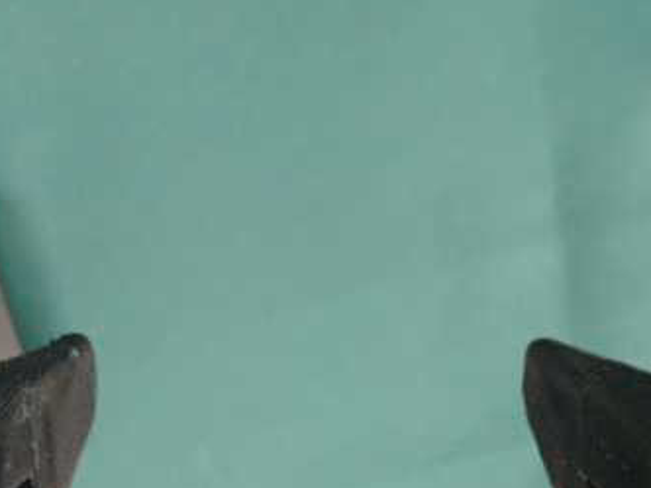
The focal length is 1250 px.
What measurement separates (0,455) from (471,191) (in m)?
0.302

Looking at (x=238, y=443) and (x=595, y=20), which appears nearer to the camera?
(x=595, y=20)

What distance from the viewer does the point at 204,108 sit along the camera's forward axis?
0.391 meters

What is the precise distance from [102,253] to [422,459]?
139mm

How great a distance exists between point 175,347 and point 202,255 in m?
0.034

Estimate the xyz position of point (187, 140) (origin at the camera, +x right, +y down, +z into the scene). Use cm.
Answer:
(-4.3, -3.3, 39.3)

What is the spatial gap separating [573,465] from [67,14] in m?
0.269

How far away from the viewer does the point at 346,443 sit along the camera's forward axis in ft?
1.450

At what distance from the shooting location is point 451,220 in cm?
41.8

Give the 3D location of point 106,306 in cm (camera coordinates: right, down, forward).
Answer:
(-7.2, 2.1, 40.8)

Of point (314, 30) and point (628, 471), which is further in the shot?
point (314, 30)

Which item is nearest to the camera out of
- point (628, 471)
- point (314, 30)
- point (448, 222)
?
point (628, 471)

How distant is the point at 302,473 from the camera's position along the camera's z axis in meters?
0.443

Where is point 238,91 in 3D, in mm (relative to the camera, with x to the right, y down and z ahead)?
(-27, -47, 391)

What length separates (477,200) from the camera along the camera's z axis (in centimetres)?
41.8

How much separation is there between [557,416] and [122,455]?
0.300 meters

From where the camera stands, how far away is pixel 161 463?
432mm

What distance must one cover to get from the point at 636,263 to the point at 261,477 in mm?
151

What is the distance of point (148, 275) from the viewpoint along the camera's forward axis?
407 mm

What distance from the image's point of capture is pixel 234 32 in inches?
15.14

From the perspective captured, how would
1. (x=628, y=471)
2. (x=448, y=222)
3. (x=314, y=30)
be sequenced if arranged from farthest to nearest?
1. (x=448, y=222)
2. (x=314, y=30)
3. (x=628, y=471)

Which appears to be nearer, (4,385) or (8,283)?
(4,385)

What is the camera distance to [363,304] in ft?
1.391
